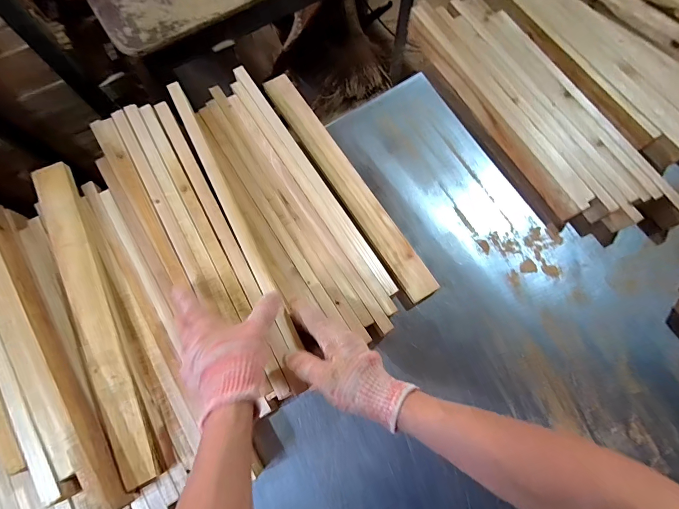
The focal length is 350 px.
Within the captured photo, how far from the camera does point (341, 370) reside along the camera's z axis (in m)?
0.381

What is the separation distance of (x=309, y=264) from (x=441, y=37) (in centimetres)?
49.8

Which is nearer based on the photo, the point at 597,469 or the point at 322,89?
the point at 597,469

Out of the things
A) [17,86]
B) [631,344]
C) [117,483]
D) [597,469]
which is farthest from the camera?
[17,86]

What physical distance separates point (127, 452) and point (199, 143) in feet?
1.436

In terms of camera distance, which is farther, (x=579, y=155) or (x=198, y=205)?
(x=579, y=155)

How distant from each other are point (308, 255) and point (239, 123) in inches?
10.76

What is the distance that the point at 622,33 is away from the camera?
646mm

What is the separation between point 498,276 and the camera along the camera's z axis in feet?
1.868

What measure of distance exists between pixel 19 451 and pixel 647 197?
94.5cm

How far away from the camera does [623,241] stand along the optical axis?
585mm

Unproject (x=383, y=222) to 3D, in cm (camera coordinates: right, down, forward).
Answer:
(7.3, -5.4, 58.1)

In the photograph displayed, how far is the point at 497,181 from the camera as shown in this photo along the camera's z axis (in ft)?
2.044

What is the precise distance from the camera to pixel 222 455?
304mm

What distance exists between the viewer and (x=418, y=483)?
485mm

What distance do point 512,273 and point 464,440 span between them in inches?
12.83

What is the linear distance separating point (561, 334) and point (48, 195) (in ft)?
2.747

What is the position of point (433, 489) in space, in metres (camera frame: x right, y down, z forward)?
(0.130, 0.327, 0.483)

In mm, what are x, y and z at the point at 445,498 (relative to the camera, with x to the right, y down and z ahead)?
(146, 336, 479)

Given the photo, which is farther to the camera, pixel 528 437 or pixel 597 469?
pixel 528 437

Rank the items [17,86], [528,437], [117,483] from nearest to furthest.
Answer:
[528,437] → [117,483] → [17,86]

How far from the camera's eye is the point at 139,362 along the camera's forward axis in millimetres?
491

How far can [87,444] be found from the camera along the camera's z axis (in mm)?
427
